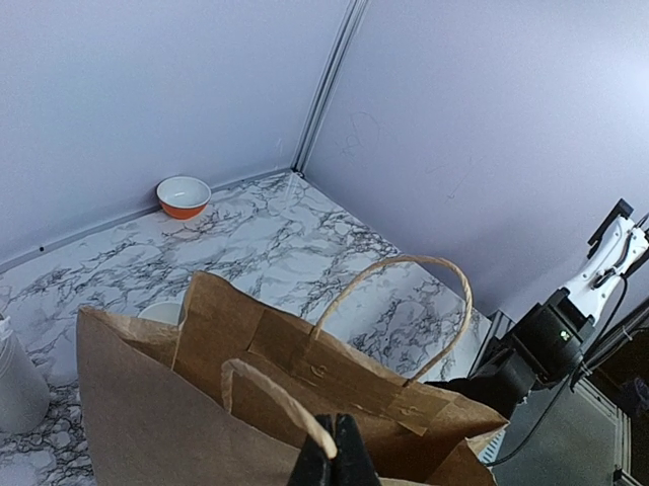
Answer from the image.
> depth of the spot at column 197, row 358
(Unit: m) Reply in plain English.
Roughly 0.241 metres from the viewpoint.
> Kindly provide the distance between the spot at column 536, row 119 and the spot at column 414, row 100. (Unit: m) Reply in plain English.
That's roughly 0.303 metres.
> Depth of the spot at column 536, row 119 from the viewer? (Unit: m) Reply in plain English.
It's about 0.619 metres away.
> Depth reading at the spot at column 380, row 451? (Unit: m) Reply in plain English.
Depth: 0.244 metres.
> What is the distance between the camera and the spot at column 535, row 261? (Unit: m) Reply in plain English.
0.725 metres or so.
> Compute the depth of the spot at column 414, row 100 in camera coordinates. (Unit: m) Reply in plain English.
Close to 0.778 metres.
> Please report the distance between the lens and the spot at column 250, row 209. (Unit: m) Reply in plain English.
I'd estimate 0.798 metres.
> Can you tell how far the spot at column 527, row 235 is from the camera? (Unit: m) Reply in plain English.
Somewhere near 0.719 metres.
